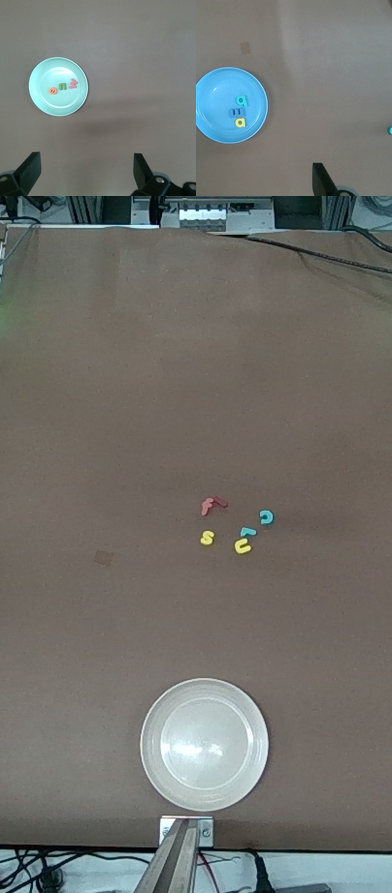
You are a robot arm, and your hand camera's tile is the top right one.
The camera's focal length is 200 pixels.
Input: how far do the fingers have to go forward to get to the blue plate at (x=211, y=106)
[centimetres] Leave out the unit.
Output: 36.4
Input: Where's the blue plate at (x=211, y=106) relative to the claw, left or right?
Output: left
